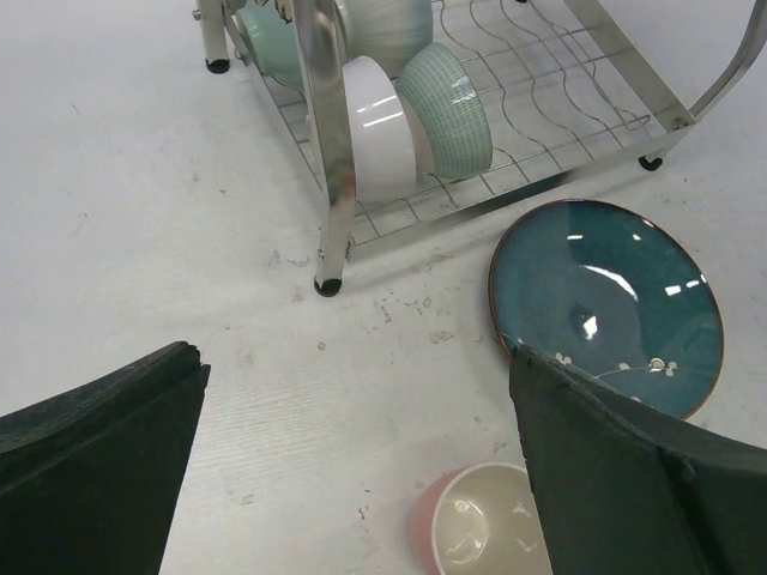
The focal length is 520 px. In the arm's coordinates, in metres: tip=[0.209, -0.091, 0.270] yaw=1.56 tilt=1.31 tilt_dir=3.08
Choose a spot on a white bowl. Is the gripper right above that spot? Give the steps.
White bowl: at (379, 126)
Spot straight below the gripper: (307, 457)
Error right in the picture: about 0.031 m
Error up in the picture: about 0.200 m
Picture right, in the arm's axes = (cos(yaw), sin(yaw)) = (cos(1.56), sin(1.56)) = (0.011, 1.000)
Picture up, in the arm's axes = (-sin(yaw), cos(yaw)) = (-1.000, 0.011)
Move = error right * picture right + error up * picture up = 0.031 * (0.011, 1.000) + 0.200 * (-1.000, 0.011) = (-0.200, 0.033) m
Target = tip + move = (0.209, -0.091) + (-0.200, 0.033) = (0.009, -0.058) m
Length of the move = sqrt((-0.200)^2 + 0.033^2) = 0.203 m
Lined up (within 0.02 m)? 0.203 >= 0.02, so no
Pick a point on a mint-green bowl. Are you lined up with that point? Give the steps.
Mint-green bowl: at (435, 89)
Spot straight below the gripper: (307, 457)
Error right in the picture: about 0.073 m
Error up in the picture: about 0.248 m
Picture right, in the arm's axes = (cos(yaw), sin(yaw)) = (cos(1.56), sin(1.56)) = (0.011, 1.000)
Picture up, in the arm's axes = (-sin(yaw), cos(yaw)) = (-1.000, 0.011)
Move = error right * picture right + error up * picture up = 0.073 * (0.011, 1.000) + 0.248 * (-1.000, 0.011) = (-0.247, 0.076) m
Target = tip + move = (0.209, -0.091) + (-0.247, 0.076) = (-0.038, -0.015) m
Length of the move = sqrt((-0.247)^2 + 0.076^2) = 0.258 m
Lined up (within 0.02 m)? 0.258 >= 0.02, so no
